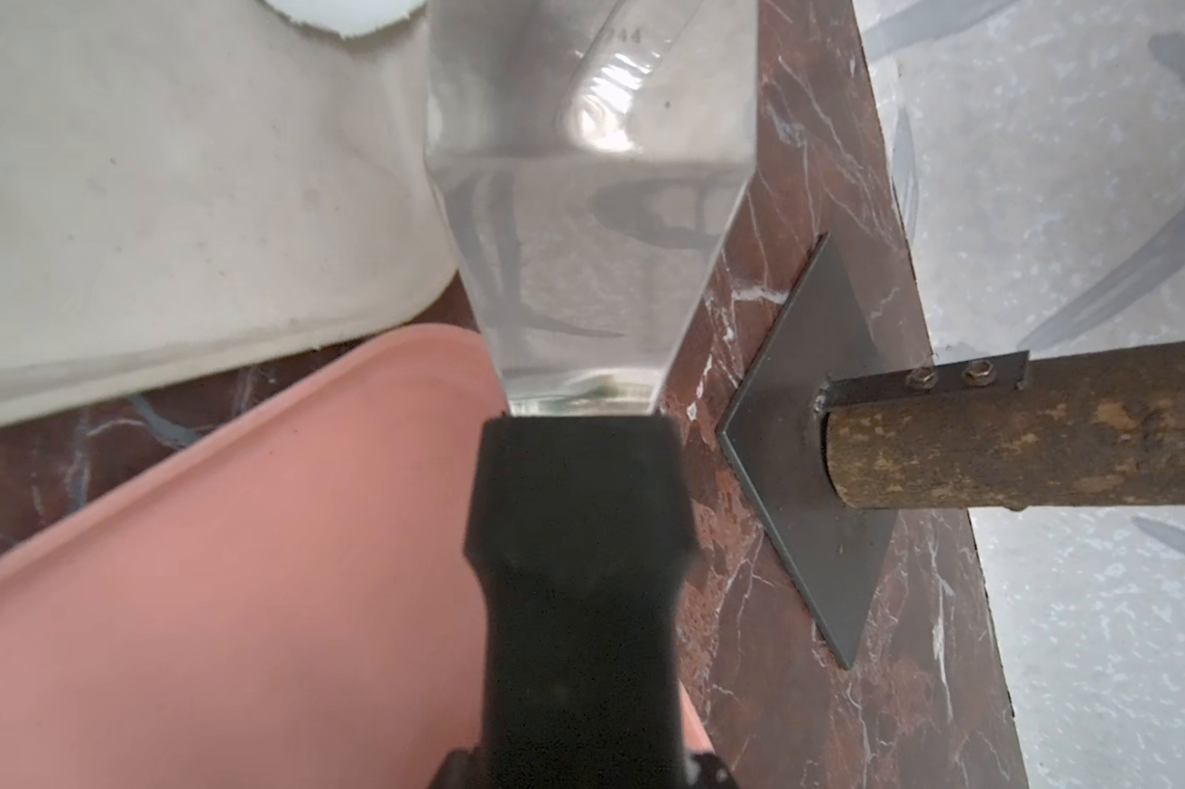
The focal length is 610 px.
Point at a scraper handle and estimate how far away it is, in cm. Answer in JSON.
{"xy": [583, 520], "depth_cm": 7.7}
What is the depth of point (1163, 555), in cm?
41.1
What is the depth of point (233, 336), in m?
0.12
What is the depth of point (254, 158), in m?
0.12
